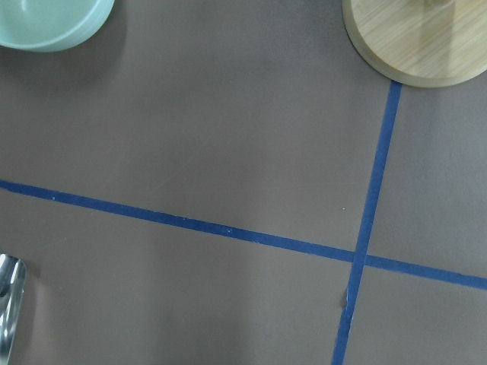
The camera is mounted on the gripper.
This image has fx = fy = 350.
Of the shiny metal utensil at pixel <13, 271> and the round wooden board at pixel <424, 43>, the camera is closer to the round wooden board.
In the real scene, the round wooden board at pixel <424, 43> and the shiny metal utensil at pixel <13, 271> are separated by 43 cm, point to point.
